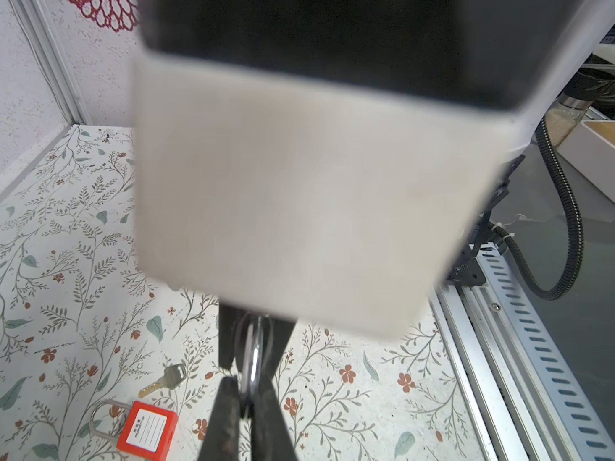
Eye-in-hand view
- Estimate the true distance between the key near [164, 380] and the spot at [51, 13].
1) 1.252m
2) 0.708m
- 2)
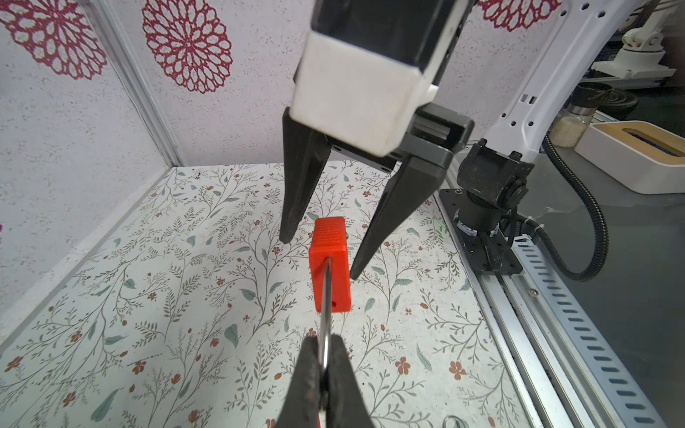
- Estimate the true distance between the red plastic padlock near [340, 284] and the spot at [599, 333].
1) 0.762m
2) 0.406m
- 2)
